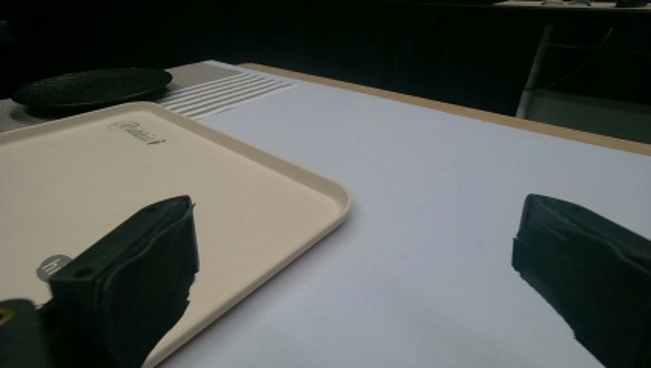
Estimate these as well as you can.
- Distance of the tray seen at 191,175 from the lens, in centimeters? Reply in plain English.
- About 30.5 cm from the camera.
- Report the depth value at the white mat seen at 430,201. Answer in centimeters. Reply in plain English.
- 28.0 cm, roughly.
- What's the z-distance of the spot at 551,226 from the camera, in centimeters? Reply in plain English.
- About 7.1 cm.
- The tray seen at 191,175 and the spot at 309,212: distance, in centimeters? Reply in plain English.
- The distance is about 12.3 cm.
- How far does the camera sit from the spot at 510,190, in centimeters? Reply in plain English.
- I'd estimate 29.5 cm.
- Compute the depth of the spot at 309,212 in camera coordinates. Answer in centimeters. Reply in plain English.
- The depth is 26.0 cm.
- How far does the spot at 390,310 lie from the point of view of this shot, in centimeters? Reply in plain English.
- Roughly 18.7 cm.
